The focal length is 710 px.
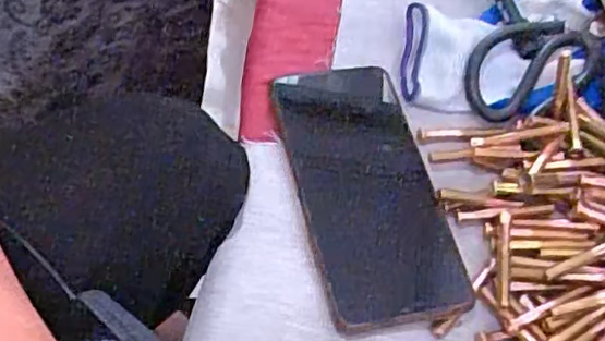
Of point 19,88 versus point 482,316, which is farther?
point 19,88

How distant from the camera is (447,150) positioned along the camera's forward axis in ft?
1.419

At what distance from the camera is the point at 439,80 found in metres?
0.453

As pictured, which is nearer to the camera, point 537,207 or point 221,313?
point 221,313

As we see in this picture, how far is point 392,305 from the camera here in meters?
0.372

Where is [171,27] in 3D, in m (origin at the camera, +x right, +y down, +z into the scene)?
(-0.114, -0.125, 0.619)

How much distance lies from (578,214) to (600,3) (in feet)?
0.527

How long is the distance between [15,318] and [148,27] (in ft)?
1.203

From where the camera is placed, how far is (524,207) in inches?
16.17

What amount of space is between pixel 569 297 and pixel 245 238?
17.5 centimetres

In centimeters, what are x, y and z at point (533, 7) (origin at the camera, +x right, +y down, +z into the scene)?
(16.1, -11.4, 49.7)

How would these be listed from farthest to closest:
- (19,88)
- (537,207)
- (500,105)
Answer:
1. (19,88)
2. (500,105)
3. (537,207)

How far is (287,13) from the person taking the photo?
0.478 m

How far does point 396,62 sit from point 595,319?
194mm

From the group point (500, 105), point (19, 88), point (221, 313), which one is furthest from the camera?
point (19, 88)

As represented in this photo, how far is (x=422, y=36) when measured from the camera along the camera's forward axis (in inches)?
18.19

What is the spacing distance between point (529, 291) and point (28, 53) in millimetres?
427

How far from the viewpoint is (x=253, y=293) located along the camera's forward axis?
0.371 m

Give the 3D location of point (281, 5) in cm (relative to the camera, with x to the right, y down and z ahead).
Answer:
(-1.4, -11.2, 48.1)

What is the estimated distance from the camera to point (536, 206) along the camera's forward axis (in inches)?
16.17

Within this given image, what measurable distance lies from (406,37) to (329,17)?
53mm

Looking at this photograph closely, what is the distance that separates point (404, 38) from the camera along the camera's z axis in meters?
0.471

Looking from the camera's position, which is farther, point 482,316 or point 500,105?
point 500,105
